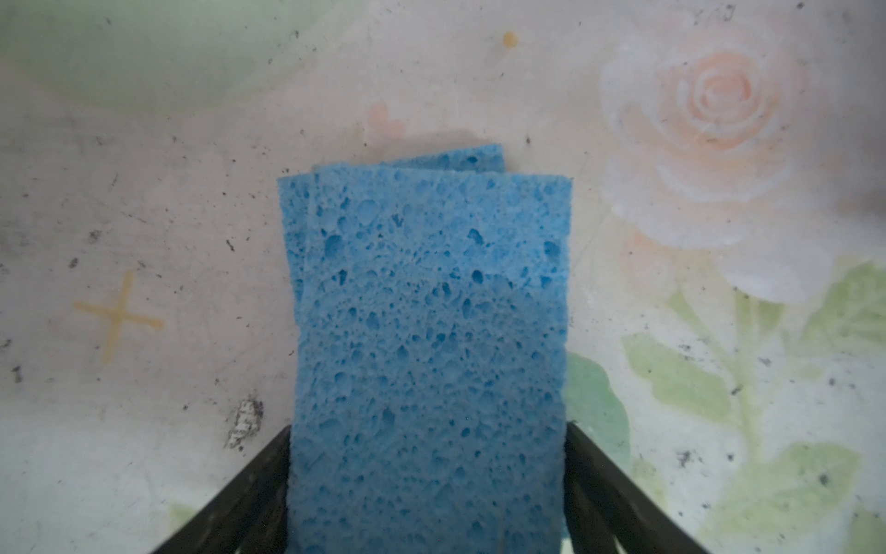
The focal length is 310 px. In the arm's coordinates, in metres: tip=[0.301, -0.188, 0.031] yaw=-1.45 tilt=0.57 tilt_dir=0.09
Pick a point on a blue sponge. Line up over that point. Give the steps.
Blue sponge: at (429, 425)
Going straight down, the gripper lands at: (429, 447)
Error right in the image: about 0.000 m
Error up in the image: about 0.009 m
Image right, in the arm's axes = (cos(yaw), sin(yaw)) = (cos(-1.45), sin(-1.45)) = (0.121, -0.993)
Image up, in the arm's axes = (-sin(yaw), cos(yaw)) = (0.993, 0.121)
Move = error right * image right + error up * image up = 0.000 * (0.121, -0.993) + 0.009 * (0.993, 0.121) = (0.009, 0.001) m
Target = tip + move = (0.301, -0.188) + (0.009, 0.001) = (0.310, -0.187) m
Length of the move = sqrt(0.009^2 + 0.001^2) = 0.009 m
Lined up to begin with (within 0.02 m)? 0.009 < 0.02, so yes
